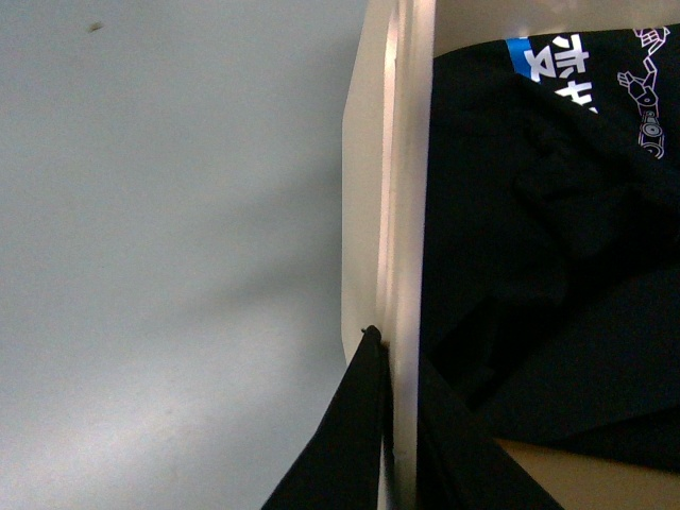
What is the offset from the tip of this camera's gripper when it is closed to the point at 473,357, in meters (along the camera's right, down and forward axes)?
(0.058, 0.031, 0.115)

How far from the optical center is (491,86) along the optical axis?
24.5 cm

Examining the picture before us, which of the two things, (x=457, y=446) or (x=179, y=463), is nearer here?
(x=457, y=446)

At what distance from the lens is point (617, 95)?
0.25 metres

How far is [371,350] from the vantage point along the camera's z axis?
0.09 m

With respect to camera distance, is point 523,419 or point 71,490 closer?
point 523,419

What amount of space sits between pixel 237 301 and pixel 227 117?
0.13 meters

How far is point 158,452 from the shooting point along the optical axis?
0.880ft

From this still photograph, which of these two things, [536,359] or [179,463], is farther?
[179,463]

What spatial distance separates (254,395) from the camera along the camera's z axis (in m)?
0.28

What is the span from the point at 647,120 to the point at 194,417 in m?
0.33

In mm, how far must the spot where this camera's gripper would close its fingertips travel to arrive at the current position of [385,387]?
21

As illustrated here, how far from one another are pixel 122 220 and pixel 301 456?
0.27 m

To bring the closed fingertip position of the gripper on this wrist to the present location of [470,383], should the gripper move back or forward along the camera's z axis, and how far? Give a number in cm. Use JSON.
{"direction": "forward", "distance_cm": 11.2}

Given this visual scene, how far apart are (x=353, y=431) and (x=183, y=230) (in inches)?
9.88

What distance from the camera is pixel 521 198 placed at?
0.781 ft

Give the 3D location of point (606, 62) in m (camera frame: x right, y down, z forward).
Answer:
(0.157, -0.117, 0.247)

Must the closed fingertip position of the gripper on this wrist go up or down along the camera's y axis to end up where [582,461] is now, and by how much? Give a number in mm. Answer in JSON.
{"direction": "down", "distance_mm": 79}

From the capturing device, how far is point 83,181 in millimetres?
289

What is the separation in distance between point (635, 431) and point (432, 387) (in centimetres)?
18.9

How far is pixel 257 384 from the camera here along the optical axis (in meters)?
0.28

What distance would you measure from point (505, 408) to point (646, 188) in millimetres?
140

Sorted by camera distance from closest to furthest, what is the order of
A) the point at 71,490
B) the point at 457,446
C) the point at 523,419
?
the point at 457,446
the point at 523,419
the point at 71,490

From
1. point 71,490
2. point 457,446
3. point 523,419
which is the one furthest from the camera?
point 71,490

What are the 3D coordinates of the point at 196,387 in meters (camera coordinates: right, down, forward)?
(-0.093, 0.082, 0.274)

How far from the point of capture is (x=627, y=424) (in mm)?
203

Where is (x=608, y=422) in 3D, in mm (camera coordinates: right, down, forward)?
(128, 77, 200)
